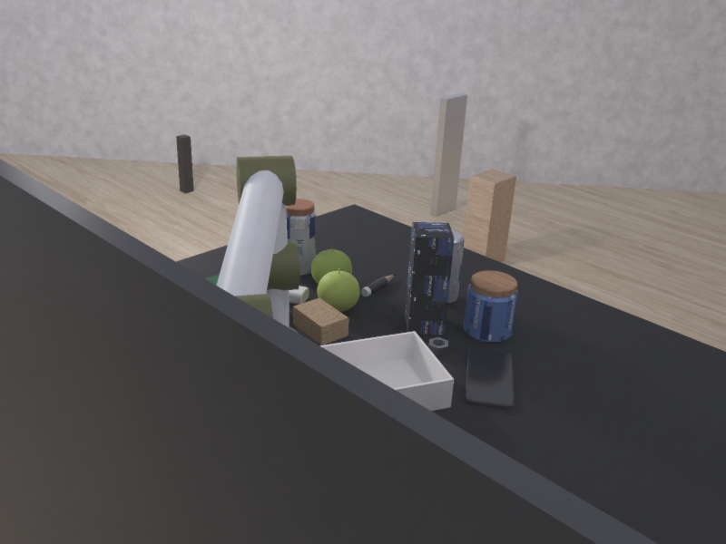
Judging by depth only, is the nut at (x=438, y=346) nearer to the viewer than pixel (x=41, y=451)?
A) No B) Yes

A)

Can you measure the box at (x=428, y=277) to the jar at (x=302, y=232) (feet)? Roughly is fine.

1 ft.

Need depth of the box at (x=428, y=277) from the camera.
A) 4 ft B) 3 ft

A)

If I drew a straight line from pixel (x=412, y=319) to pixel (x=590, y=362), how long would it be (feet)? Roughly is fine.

1 ft.

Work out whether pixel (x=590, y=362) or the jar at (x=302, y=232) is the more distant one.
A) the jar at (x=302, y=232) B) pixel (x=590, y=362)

A)

